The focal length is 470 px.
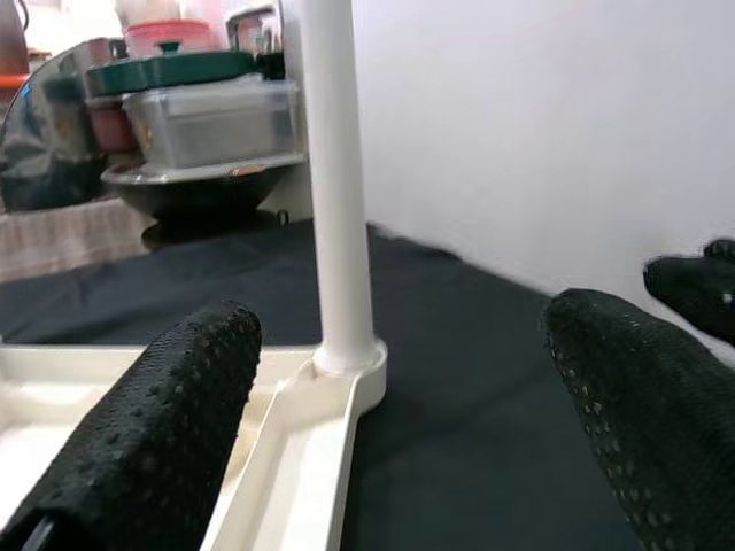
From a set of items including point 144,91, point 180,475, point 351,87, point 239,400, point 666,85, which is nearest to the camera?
point 180,475

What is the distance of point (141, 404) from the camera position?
2.42 inches

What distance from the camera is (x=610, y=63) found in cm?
43.6

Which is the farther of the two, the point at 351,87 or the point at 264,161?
the point at 264,161

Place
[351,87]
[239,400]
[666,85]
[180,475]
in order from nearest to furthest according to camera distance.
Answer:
[180,475] < [239,400] < [351,87] < [666,85]

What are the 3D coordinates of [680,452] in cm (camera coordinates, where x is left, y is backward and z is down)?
(-4.2, -6.4, 2.4)

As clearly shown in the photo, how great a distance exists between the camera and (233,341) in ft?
0.282

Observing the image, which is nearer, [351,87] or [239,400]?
[239,400]

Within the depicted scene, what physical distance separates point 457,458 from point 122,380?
0.803ft

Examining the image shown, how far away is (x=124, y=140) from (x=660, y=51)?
3.026 ft

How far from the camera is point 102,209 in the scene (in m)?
0.890

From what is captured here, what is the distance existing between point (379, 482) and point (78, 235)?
0.844 m

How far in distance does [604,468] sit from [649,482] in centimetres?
1.2

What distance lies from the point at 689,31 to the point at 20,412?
58.3 cm

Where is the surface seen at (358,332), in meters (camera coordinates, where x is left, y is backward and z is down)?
(0.009, -0.321, 0.040)

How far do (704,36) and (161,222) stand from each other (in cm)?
79.3

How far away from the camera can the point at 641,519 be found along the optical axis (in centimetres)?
7.1

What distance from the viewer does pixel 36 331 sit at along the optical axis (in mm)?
462

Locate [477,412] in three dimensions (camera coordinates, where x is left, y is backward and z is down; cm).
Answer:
(-7.1, -31.5, 9.3)

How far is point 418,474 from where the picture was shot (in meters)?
0.267

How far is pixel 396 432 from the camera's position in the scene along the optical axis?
11.90 inches

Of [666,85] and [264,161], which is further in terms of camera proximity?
[264,161]

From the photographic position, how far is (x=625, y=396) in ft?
0.246
